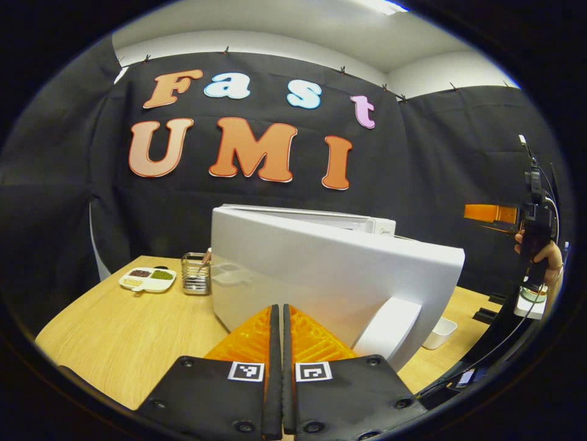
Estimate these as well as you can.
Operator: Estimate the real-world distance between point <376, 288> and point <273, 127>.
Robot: Looks like 0.891 m.
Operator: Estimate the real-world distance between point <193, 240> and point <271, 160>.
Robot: Looks like 0.532 m.
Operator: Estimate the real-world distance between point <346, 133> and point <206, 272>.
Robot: Looks like 0.982 m.
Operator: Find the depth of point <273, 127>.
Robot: Looks like 0.809 m.
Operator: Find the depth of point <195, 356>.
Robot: Roughly 0.210 m.
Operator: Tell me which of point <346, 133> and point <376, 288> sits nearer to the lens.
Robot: Pretty sure it's point <376, 288>.
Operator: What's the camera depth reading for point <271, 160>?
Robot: I'd say 0.832 m.
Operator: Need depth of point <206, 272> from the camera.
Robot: Close to 0.478 m.
